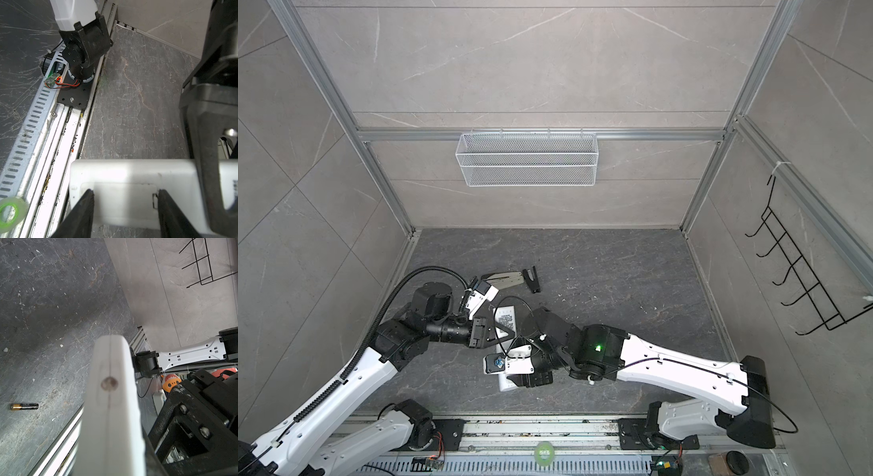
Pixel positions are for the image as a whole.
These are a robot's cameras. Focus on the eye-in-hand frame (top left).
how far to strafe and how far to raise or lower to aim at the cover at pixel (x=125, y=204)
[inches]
0.0 to the right, 0.4 down
